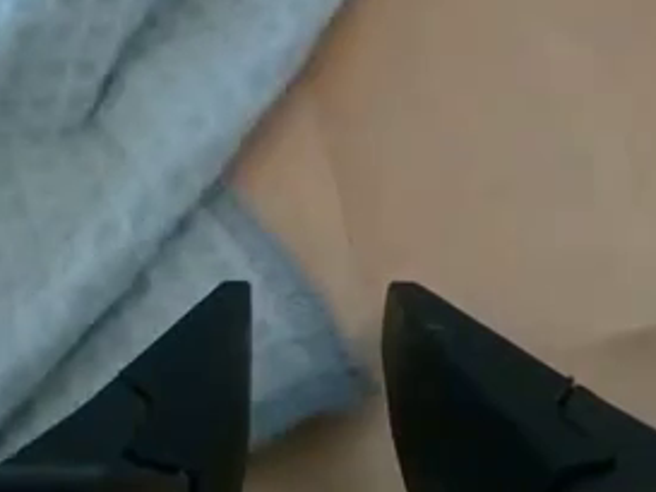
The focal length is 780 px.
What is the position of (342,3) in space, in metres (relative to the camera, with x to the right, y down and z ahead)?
(0.003, -0.047, 0.149)

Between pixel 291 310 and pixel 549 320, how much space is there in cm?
3.8

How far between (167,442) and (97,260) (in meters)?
0.068

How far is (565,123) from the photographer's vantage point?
130 mm

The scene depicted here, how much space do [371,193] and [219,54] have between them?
0.039 metres

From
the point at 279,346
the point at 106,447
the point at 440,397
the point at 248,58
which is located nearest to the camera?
the point at 106,447

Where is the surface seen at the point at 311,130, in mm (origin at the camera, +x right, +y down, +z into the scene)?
(-3, -21, 138)

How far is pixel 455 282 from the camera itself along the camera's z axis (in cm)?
12.2

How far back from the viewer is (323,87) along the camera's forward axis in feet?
0.464

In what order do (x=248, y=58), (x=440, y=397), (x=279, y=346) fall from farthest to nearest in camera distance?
1. (x=248, y=58)
2. (x=279, y=346)
3. (x=440, y=397)

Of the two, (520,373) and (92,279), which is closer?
(520,373)

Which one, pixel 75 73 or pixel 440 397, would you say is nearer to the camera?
pixel 440 397

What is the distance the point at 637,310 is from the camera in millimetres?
116

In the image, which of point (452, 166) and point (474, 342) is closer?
point (474, 342)

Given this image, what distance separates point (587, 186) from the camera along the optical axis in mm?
125

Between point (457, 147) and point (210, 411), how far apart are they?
0.252 feet

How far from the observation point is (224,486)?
0.254 feet

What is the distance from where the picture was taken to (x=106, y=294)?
12.5 centimetres

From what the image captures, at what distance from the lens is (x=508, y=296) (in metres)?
0.120

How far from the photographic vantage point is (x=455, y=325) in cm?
9.1

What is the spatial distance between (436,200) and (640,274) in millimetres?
32

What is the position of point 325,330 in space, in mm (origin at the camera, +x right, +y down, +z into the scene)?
(-1, 13, 121)
